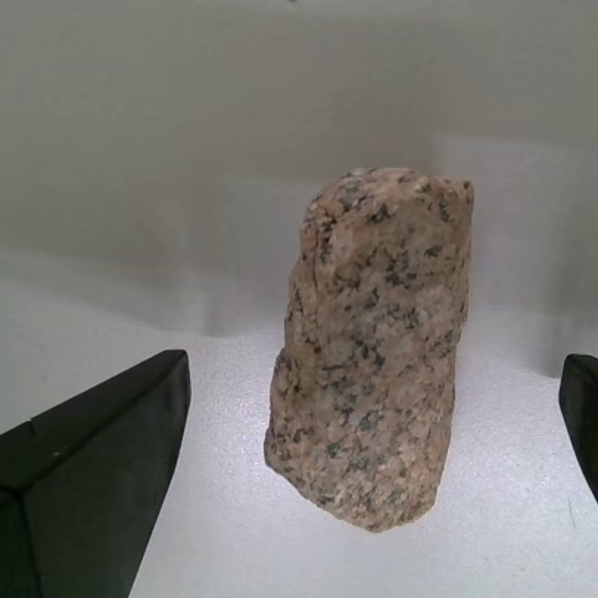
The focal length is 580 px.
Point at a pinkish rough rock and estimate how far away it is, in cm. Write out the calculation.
Position in the image: (357, 435)
Endpoints: (346, 520), (393, 168)
Size in pixels = sqrt((393 - 346)**2 + (520 - 168)**2) = 355 px
True size ~ 5.5 cm
Depth = focal length * true size / size in pixels = 580 * 5.5 / 355 = 9.0 cm
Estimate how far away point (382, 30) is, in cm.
10.2
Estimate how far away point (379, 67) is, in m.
0.10
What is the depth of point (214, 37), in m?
0.11
